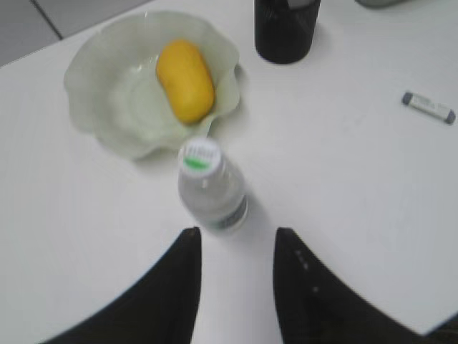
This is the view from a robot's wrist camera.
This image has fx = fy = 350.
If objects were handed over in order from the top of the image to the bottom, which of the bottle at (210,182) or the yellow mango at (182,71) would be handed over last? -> The bottle.
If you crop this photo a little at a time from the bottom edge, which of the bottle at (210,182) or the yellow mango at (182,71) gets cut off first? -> The bottle.
